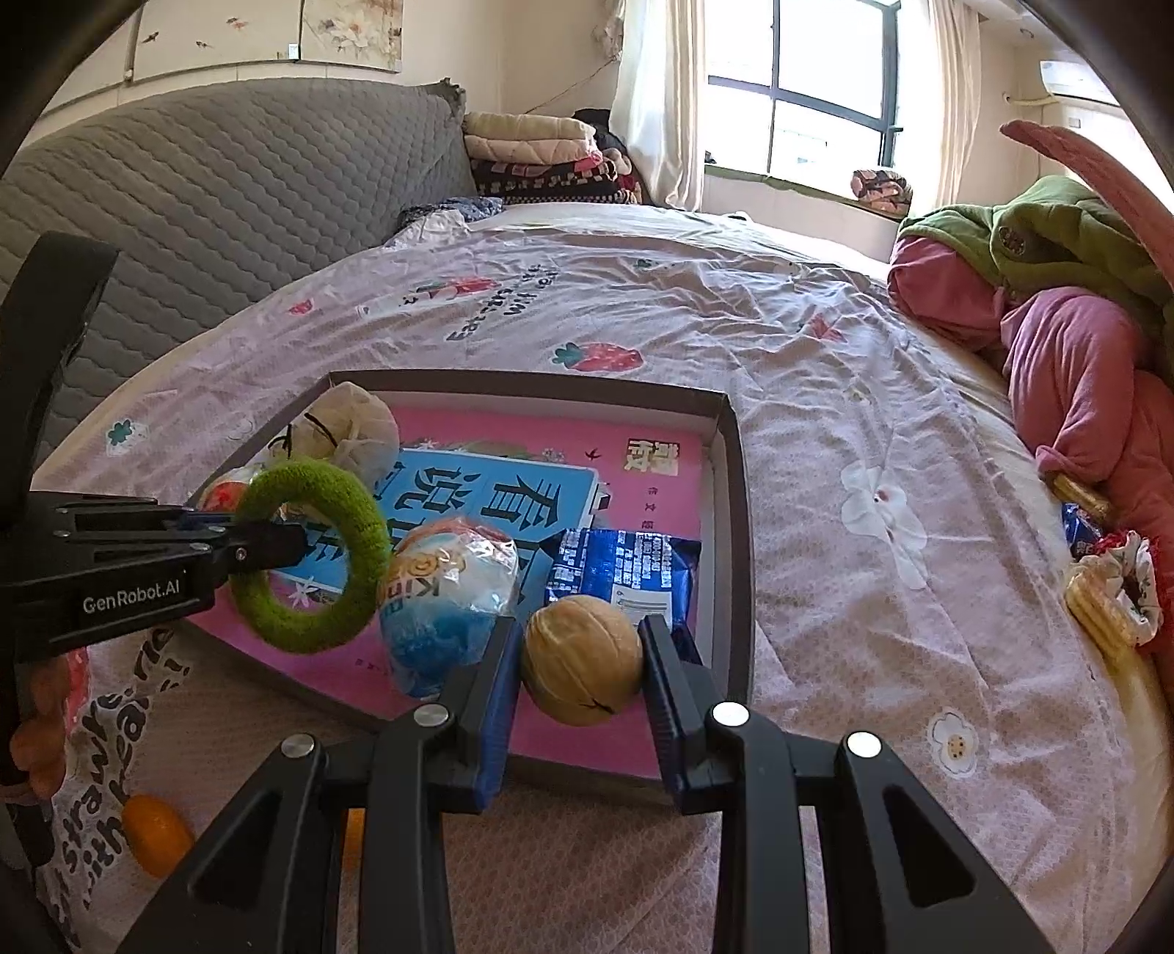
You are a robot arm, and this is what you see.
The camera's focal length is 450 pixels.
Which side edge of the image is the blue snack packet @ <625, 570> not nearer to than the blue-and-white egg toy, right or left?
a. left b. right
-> a
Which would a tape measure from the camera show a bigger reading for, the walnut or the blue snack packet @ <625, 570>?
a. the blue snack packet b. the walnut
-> a
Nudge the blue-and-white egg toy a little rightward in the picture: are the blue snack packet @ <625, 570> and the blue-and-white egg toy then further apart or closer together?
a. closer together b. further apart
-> a
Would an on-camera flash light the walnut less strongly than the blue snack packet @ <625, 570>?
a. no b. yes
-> a
